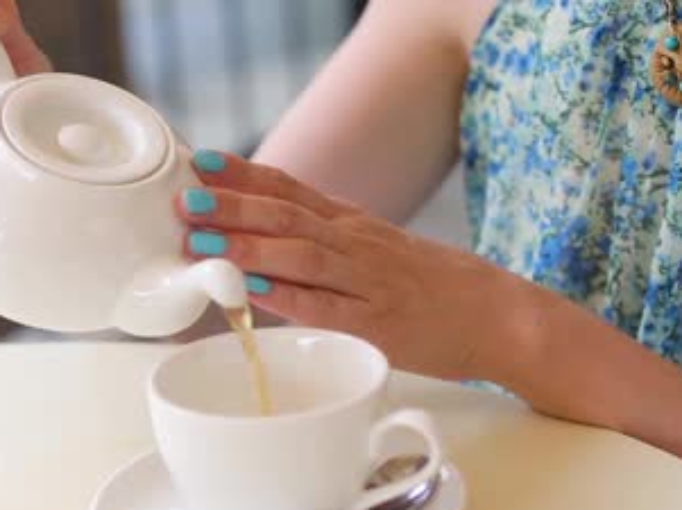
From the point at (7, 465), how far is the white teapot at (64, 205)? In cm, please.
15.4 cm.
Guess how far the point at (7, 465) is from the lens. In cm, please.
110.2 cm.
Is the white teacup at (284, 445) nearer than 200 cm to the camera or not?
Yes.
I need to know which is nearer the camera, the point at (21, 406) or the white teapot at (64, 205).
The white teapot at (64, 205).
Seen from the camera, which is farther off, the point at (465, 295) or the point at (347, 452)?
The point at (465, 295).
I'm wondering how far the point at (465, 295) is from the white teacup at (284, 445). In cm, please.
22.2 cm.
